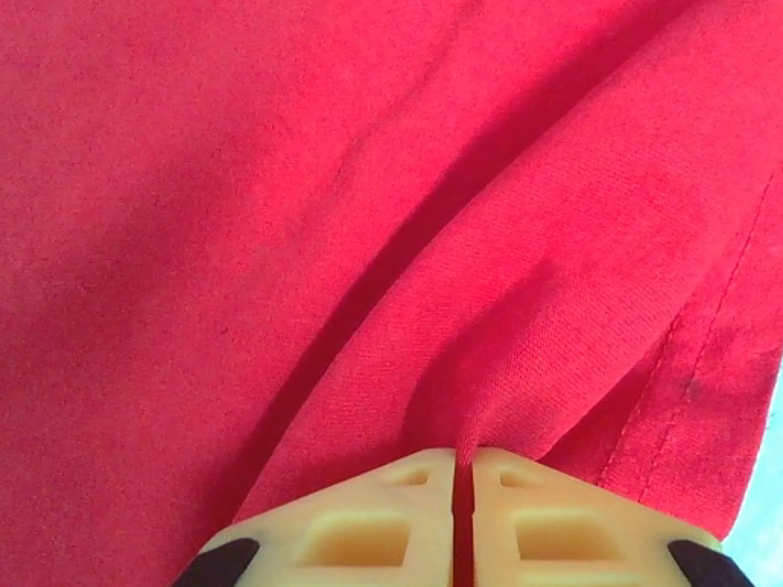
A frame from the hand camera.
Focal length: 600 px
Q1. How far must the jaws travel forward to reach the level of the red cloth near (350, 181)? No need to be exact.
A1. Still 0.03 m.

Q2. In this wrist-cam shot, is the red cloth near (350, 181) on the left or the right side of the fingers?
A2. Left, no doubt.

